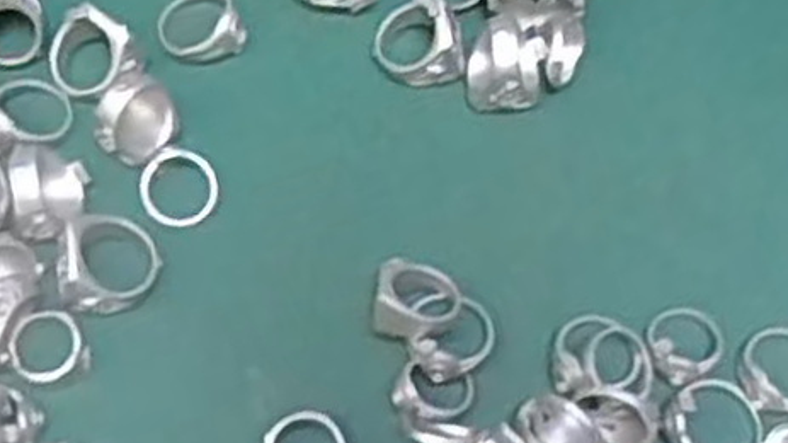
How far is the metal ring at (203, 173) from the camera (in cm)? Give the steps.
Edges: (178, 146), (178, 229)
Real span ≈ 2.4 cm
Span in pixels = 229 - 146 = 83 px
Focal length ≈ 1280 px
Distance from the camera = focal length × real span / span in pixels = 1280 × 2.4 / 83 = 37.0 cm
